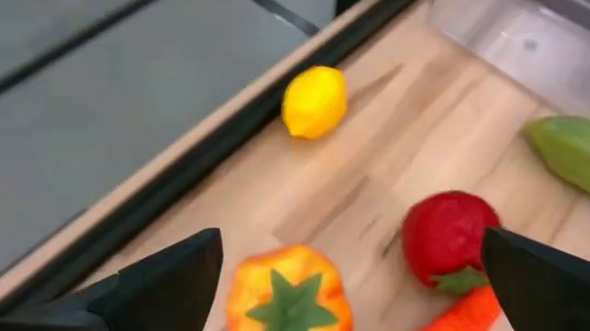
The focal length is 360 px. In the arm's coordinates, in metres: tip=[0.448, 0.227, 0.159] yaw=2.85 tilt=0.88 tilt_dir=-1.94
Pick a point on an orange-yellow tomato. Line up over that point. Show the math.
Orange-yellow tomato: at (292, 301)
Going straight down, the gripper lands at: (323, 310)
Offset right in the picture ≈ -0.018 m
Offset up in the picture ≈ 0.004 m
Picture right, in the arm's axes = (cos(yaw), sin(yaw)) = (cos(2.85), sin(2.85)) = (-0.958, 0.287)
Picture up, in the arm's axes = (-sin(yaw), cos(yaw)) = (-0.287, -0.958)
Move = offset right × picture right + offset up × picture up = -0.018 × (-0.958, 0.287) + 0.004 × (-0.287, -0.958) = (0.016, -0.009) m
Target = tip + move = (0.448, 0.227) + (0.016, -0.009) = (0.464, 0.218) m
Distance to move = √(0.016² + (-0.009)²) = 0.018 m
Lined up to begin with (within 0.02 m)? 0.018 < 0.02, so yes
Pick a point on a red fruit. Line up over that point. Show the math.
Red fruit: at (449, 219)
Going straight down, the gripper lands at: (323, 310)
Offset right in the picture ≈ 0.080 m
Offset up in the picture ≈ 0.054 m
Picture right, in the arm's axes = (cos(yaw), sin(yaw)) = (cos(2.85), sin(2.85)) = (-0.958, 0.287)
Picture up, in the arm's axes = (-sin(yaw), cos(yaw)) = (-0.287, -0.958)
Move = offset right × picture right + offset up × picture up = 0.080 × (-0.958, 0.287) + 0.054 × (-0.287, -0.958) = (-0.092, -0.029) m
Target = tip + move = (0.448, 0.227) + (-0.092, -0.029) = (0.356, 0.198) m
Distance to move = √((-0.092)² + (-0.029)²) = 0.096 m
Lined up to begin with (within 0.02 m)? 0.096 ≥ 0.02, so no
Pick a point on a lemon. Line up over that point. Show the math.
Lemon: at (314, 103)
Going straight down, the gripper lands at: (323, 310)
Offset right in the picture ≈ -0.005 m
Offset up in the picture ≈ 0.160 m
Picture right, in the arm's axes = (cos(yaw), sin(yaw)) = (cos(2.85), sin(2.85)) = (-0.958, 0.287)
Picture up, in the arm's axes = (-sin(yaw), cos(yaw)) = (-0.287, -0.958)
Move = offset right × picture right + offset up × picture up = -0.005 × (-0.958, 0.287) + 0.160 × (-0.287, -0.958) = (-0.041, -0.155) m
Target = tip + move = (0.448, 0.227) + (-0.041, -0.155) = (0.407, 0.072) m
Distance to move = √((-0.041)² + (-0.155)²) = 0.160 m
Lined up to begin with (within 0.02 m)? 0.160 ≥ 0.02, so no
